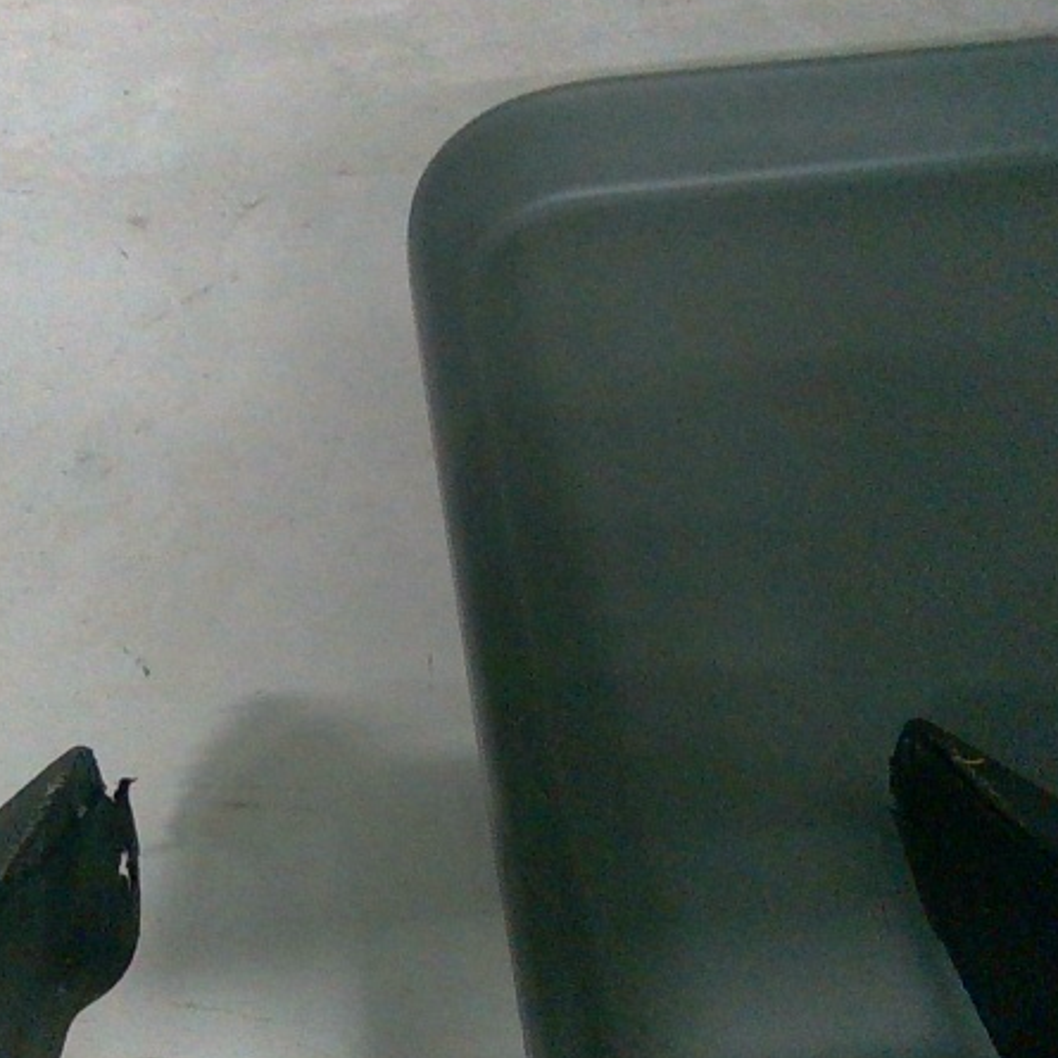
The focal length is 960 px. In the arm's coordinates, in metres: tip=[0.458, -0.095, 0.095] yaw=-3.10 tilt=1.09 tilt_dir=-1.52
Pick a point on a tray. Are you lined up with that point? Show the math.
Tray: at (819, 438)
Going straight down, the gripper lands at: (487, 796)
Gap right in the picture: about 0.051 m
Gap up in the picture: about 0.051 m
Picture right, in the arm's axes = (cos(yaw), sin(yaw)) = (cos(-3.10), sin(-3.10)) = (-0.999, -0.042)
Picture up, in the arm's axes = (-sin(yaw), cos(yaw)) = (0.042, -0.999)
Move = gap right * picture right + gap up * picture up = 0.051 * (-0.999, -0.042) + 0.051 * (0.042, -0.999) = (-0.049, -0.053) m
New position = tip + move = (0.458, -0.095) + (-0.049, -0.053) = (0.409, -0.148) m
Distance to move = sqrt((-0.049)^2 + (-0.053)^2) = 0.072 m
Lined up (within 0.02 m)? 0.072 >= 0.02, so no
